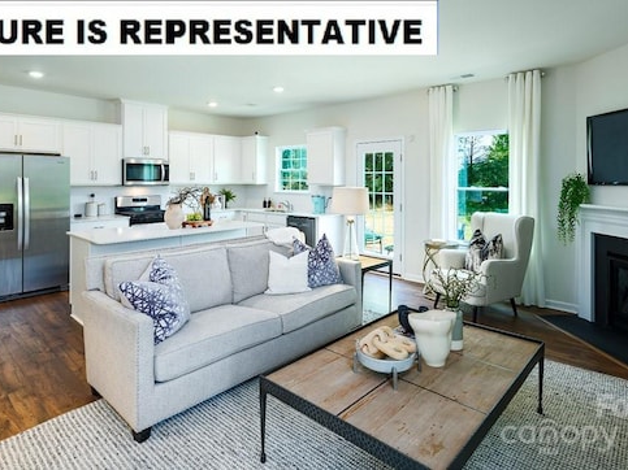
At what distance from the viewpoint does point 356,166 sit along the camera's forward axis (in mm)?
6381

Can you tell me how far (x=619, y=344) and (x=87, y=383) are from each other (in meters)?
4.08

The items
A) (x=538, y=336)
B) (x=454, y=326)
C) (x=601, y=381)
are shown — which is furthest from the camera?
(x=538, y=336)

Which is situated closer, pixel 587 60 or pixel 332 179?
pixel 587 60

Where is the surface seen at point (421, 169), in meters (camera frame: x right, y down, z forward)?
(1.45, -0.88, 5.63)

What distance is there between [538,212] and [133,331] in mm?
4244

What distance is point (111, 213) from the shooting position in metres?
6.37

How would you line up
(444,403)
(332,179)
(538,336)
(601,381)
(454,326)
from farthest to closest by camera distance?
(332,179)
(538,336)
(601,381)
(454,326)
(444,403)

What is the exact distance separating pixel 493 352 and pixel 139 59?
3.99 metres

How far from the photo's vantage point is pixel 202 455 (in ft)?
6.79

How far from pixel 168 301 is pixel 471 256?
10.3 ft

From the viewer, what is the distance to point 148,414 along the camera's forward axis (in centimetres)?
216

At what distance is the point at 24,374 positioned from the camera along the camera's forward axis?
116 inches

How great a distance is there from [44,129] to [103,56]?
6.67ft

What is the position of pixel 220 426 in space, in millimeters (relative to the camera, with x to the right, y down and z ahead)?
(-514, 1054, 2308)

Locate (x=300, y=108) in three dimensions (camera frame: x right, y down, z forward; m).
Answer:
(-0.21, -2.09, 6.91)

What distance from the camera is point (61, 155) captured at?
5.53 metres

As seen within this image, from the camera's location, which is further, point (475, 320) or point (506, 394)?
point (475, 320)

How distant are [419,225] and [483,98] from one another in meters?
1.77

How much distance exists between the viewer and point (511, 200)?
4788 mm

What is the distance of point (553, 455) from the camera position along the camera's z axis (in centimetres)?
205

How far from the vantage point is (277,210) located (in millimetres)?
7271

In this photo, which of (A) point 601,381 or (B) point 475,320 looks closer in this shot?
(A) point 601,381
